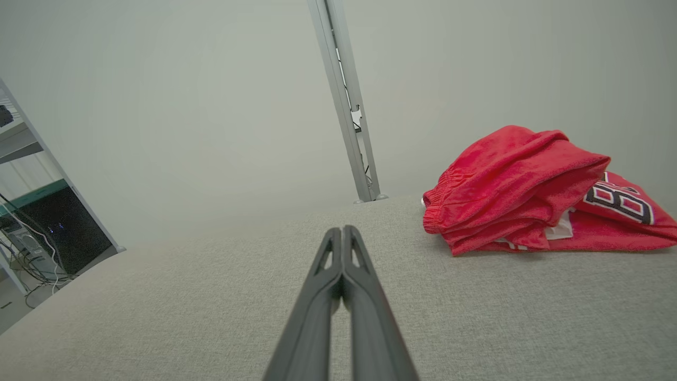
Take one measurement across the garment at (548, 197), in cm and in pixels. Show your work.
True span ≈ 11.9 cm
Endpoints: (547, 130), (550, 250)
Span in pixels = sqrt((550 - 547)^2 + (250 - 130)^2) = 120 px
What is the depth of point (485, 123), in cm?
65.4
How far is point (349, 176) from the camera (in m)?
0.763
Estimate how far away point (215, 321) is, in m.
0.281
